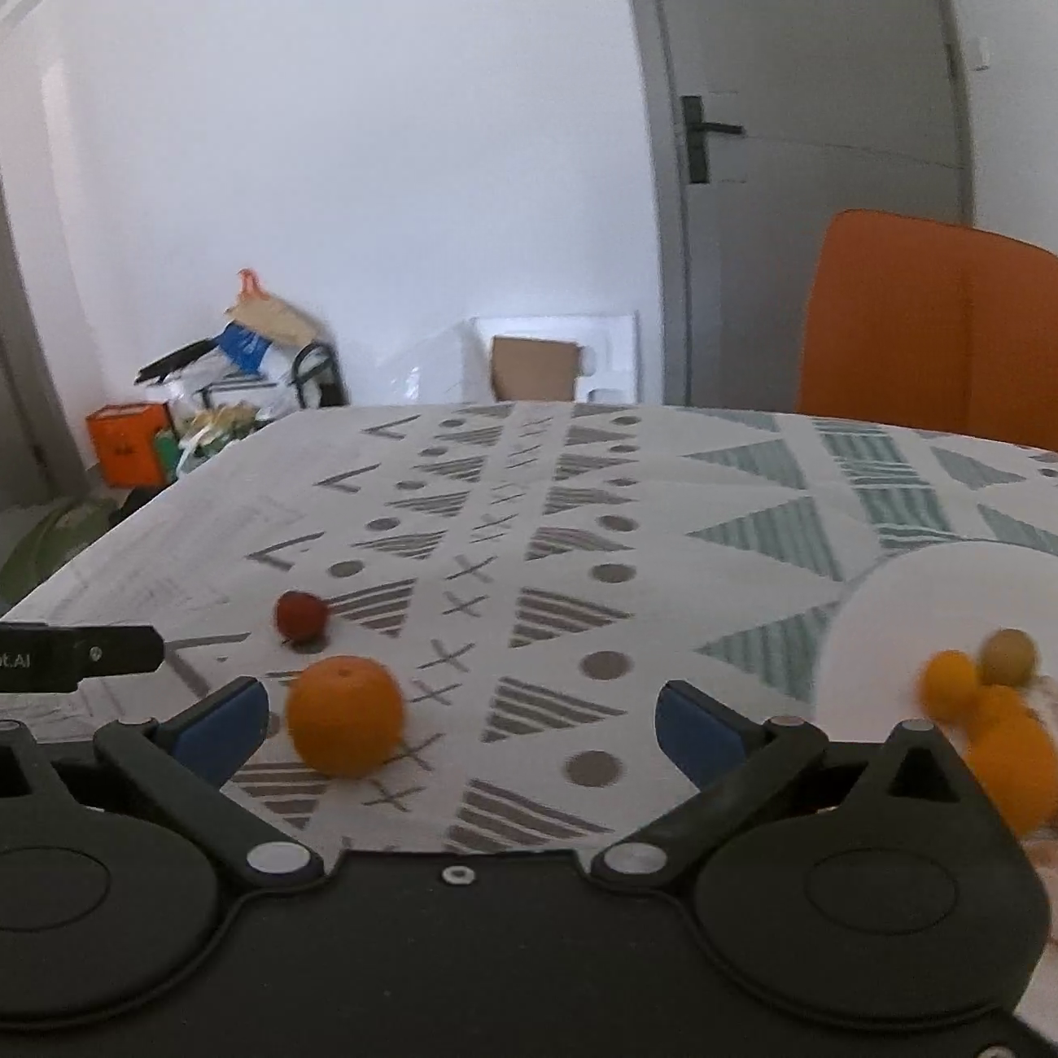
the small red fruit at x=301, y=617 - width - 2.4 cm.
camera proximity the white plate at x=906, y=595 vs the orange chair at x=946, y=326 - The white plate.
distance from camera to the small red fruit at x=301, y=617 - 24.9 cm.
